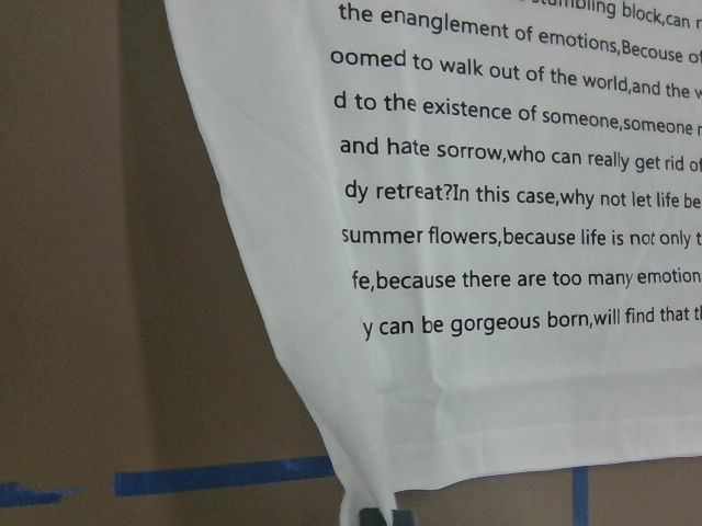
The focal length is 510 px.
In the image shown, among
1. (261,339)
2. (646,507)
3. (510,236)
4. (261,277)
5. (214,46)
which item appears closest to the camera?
(261,277)

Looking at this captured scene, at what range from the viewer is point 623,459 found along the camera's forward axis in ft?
0.92

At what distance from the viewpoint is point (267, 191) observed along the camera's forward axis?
202 mm

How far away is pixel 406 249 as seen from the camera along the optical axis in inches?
9.79

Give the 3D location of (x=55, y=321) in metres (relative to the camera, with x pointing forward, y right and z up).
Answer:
(0.217, -0.126, -0.024)

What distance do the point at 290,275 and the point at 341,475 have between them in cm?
7.2

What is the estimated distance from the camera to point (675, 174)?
290 mm

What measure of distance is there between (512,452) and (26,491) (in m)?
0.22

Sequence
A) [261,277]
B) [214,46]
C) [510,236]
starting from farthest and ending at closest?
[510,236], [214,46], [261,277]

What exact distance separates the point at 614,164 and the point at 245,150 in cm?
20.2

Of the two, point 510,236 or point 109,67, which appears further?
point 510,236

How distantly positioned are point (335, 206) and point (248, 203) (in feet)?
0.18

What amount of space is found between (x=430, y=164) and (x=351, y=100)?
5.0 cm

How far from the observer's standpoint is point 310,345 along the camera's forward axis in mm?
181

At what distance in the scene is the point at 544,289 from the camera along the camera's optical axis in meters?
0.27

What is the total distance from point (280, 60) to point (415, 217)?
9.5 cm

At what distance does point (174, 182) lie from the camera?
23.1cm

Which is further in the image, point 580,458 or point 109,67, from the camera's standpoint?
point 580,458

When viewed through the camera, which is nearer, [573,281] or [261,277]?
[261,277]

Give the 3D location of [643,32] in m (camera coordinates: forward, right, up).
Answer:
(0.288, 0.166, 0.133)

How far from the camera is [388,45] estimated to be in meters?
0.25

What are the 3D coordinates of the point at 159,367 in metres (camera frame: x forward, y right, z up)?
(0.226, -0.085, -0.045)

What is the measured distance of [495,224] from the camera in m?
0.26
